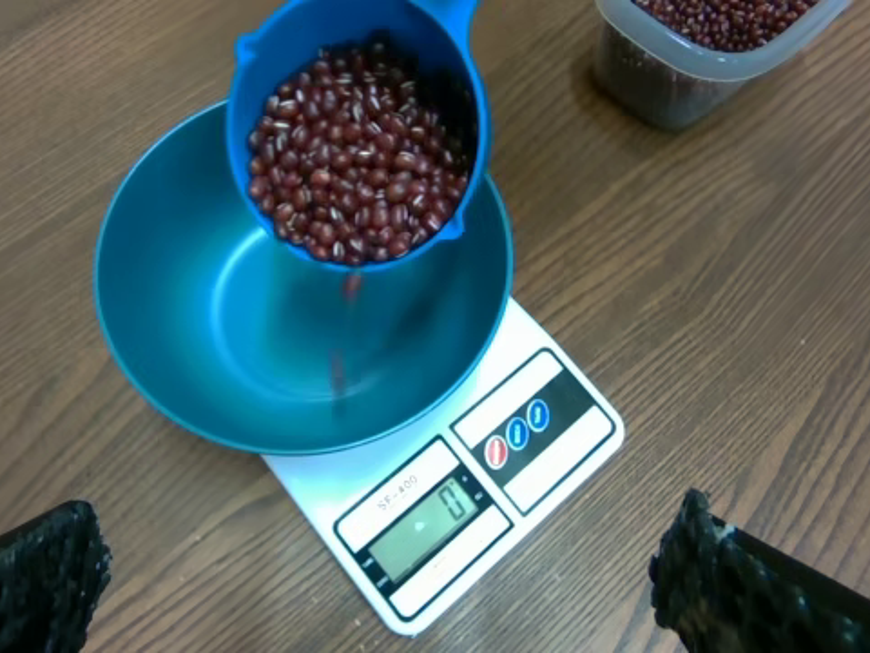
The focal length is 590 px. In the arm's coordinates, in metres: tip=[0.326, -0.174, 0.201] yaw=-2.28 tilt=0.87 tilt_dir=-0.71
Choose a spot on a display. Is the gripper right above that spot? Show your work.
Display: pixel (423, 528)
Spot straight below the gripper: (387, 569)
Error right in the picture ≈ 0.016 m
Error up in the picture ≈ 0.018 m
Picture right, in the arm's axes = (cos(yaw), sin(yaw)) = (cos(-2.28), sin(-2.28)) = (-0.651, -0.759)
Picture up, in the arm's axes = (-sin(yaw), cos(yaw)) = (0.759, -0.651)
Move = error right × picture right + error up × picture up = 0.016 × (-0.651, -0.759) + 0.018 × (0.759, -0.651) = (0.003, -0.024) m
Goal = tip + move = (0.326, -0.174) + (0.003, -0.024) = (0.329, -0.198) m
Distance to move = √(0.003² + (-0.024)²) = 0.024 m
Lined up (within 0.02 m)? 0.024 ≥ 0.02, so no
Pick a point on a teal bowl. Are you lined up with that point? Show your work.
Teal bowl: pixel (231, 323)
Spot straight below the gripper: (387, 569)
Error right in the picture ≈ -0.079 m
Error up in the picture ≈ 0.112 m
Picture right, in the arm's axes = (cos(yaw), sin(yaw)) = (cos(-2.28), sin(-2.28)) = (-0.651, -0.759)
Picture up, in the arm's axes = (-sin(yaw), cos(yaw)) = (0.759, -0.651)
Move = error right × picture right + error up × picture up = -0.079 × (-0.651, -0.759) + 0.112 × (0.759, -0.651) = (0.136, -0.013) m
Goal = tip + move = (0.326, -0.174) + (0.136, -0.013) = (0.462, -0.187) m
Distance to move = √(0.136² + (-0.013)²) = 0.137 m
Lined up (within 0.02 m)? 0.137 ≥ 0.02, so no
